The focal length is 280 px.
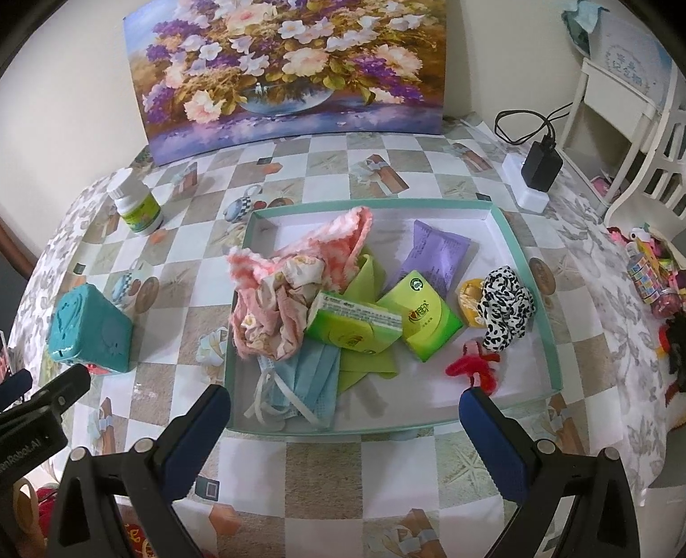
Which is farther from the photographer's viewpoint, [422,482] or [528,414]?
[528,414]

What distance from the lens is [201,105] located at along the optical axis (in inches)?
15.66

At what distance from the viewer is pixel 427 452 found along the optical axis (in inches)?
7.26

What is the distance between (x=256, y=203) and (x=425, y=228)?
0.225 meters

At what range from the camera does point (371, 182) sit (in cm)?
36.4

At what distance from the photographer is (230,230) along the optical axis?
1.090 feet

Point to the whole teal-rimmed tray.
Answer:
[499,248]

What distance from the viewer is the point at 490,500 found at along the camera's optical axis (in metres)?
0.150

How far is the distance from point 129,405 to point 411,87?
2.036 feet

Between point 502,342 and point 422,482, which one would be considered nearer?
point 422,482

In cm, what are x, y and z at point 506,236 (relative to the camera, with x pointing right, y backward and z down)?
(19.1, -27.9, -5.4)

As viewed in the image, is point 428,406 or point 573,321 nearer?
point 428,406

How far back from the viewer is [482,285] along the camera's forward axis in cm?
24.7

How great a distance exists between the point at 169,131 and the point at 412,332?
57.8cm

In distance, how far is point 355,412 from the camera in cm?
20.6

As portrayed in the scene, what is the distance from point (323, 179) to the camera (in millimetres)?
372

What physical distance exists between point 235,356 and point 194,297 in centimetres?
10.7

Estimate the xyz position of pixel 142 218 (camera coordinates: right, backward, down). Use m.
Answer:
(-0.293, -0.321, -0.098)
